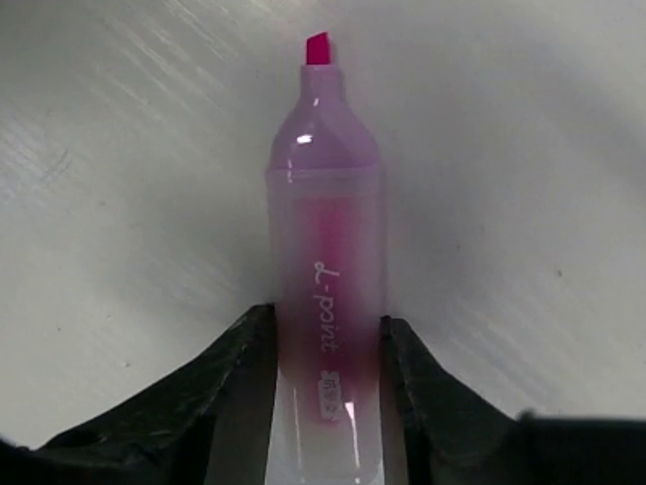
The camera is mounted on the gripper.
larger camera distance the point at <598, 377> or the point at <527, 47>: point at <598, 377>
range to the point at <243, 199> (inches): 5.6
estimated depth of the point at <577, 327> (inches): 6.0
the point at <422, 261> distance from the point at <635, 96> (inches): 2.3
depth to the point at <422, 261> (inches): 5.8
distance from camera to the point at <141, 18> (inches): 5.2
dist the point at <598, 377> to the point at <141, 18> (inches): 5.3
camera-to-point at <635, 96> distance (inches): 5.3
